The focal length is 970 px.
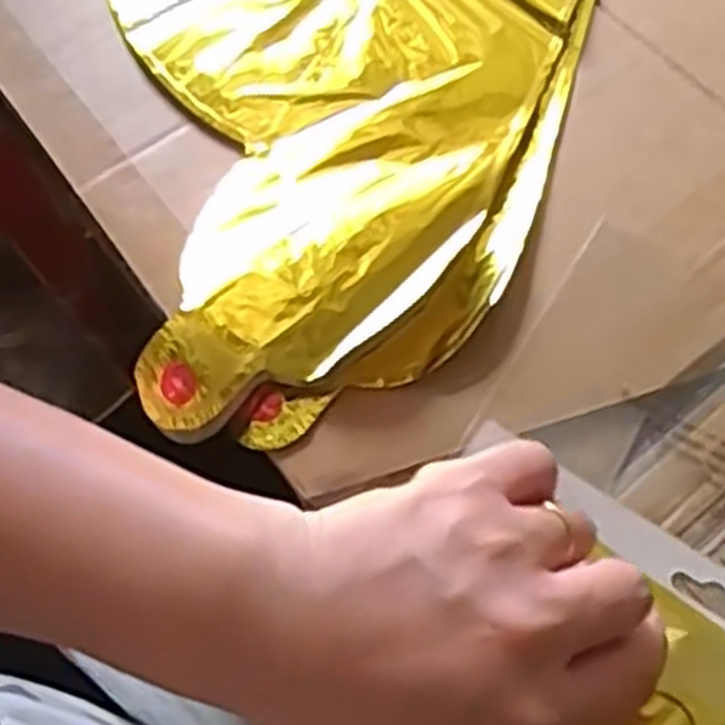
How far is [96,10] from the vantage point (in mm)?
479

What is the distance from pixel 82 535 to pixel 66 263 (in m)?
0.770

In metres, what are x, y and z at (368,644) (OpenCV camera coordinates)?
(0.002, 0.070, 0.251)

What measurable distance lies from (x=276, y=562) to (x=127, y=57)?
0.300m

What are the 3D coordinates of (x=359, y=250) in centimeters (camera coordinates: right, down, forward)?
(-0.1, -4.6, 39.1)

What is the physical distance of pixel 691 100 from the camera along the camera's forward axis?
0.427 m

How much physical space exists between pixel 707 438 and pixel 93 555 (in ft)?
0.722

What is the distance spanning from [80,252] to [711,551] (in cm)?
78.1

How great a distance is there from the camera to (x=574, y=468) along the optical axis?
0.358m

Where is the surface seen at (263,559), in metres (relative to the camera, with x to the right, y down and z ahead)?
(-0.026, 0.051, 0.259)

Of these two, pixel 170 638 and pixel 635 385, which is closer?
pixel 170 638

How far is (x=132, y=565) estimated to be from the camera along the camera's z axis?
26.2 cm

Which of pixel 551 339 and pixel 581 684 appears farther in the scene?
pixel 551 339

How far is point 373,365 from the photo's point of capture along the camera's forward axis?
14.73 inches

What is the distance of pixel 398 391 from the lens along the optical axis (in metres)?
0.371

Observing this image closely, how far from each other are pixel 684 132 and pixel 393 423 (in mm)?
186

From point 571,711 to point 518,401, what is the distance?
0.137 meters

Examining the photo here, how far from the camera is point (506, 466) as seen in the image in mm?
279

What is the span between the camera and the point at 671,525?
34.8 cm

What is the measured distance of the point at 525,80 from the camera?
0.428m

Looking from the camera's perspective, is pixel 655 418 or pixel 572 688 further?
pixel 655 418
